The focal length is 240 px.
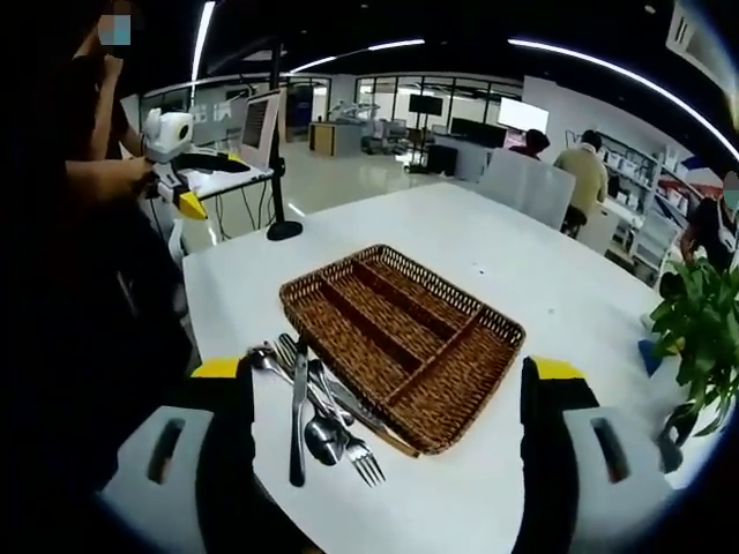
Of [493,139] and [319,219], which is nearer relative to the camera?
[319,219]

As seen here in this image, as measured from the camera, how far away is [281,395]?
277 millimetres

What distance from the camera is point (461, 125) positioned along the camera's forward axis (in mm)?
4445

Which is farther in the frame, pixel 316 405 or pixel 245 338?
pixel 245 338

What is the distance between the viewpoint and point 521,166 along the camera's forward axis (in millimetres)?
972

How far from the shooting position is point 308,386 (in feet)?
0.963

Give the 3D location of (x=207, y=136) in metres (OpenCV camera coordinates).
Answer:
(-4.471, -3.068, 4.428)

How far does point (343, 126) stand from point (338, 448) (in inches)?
209.88

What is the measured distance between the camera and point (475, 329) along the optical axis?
0.400 m

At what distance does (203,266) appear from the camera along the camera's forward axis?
480 mm

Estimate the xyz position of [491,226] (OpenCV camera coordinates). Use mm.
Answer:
(375, -107, 787)

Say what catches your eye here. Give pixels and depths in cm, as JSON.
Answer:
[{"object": "dark-handled knife", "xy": [298, 427], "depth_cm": 24.0}, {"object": "utensils", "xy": [318, 410], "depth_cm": 26.3}, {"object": "wicker tray", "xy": [404, 335], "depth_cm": 38.3}, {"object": "white table", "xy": [497, 248], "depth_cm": 66.5}, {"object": "fork", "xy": [365, 459], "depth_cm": 21.5}]

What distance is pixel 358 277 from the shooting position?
1.603ft

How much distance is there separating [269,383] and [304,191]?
3303 mm

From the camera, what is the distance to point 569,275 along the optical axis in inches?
22.78

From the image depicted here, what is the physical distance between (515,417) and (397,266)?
14.82 inches

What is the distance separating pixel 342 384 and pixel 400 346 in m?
0.100

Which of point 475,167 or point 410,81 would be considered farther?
point 410,81
